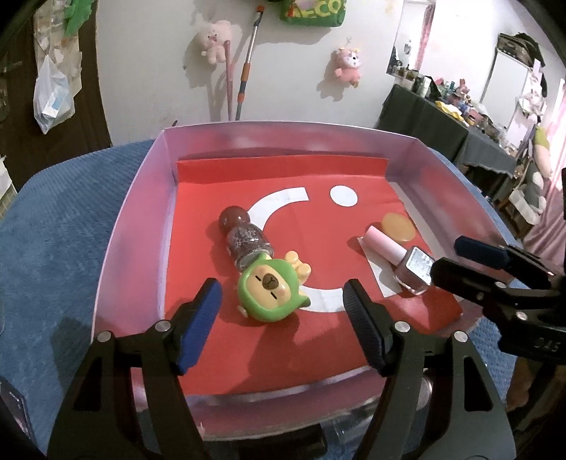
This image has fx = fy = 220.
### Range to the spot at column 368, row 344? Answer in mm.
75

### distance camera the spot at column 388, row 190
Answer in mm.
250

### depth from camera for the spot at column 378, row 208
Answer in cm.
22.9

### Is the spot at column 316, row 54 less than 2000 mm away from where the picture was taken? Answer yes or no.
yes

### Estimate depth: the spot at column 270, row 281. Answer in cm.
12.4

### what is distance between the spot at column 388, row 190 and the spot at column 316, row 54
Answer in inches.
45.0

